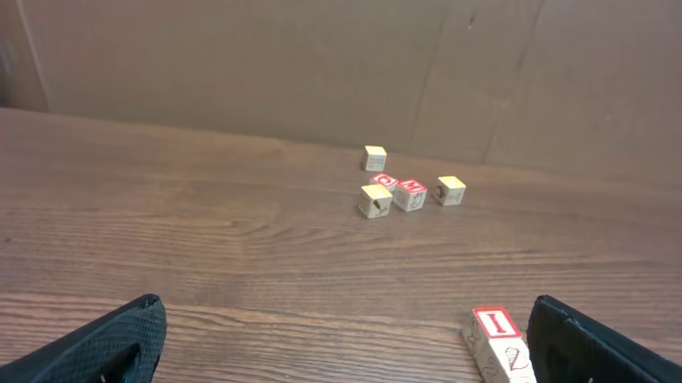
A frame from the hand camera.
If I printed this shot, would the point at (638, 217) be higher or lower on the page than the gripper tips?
Higher.
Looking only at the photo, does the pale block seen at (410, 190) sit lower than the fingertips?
No.
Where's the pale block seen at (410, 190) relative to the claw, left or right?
right
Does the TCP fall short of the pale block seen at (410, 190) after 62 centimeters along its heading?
No.
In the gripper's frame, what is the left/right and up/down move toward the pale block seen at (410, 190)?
Right 8.8 centimeters, then down 12.4 centimeters.
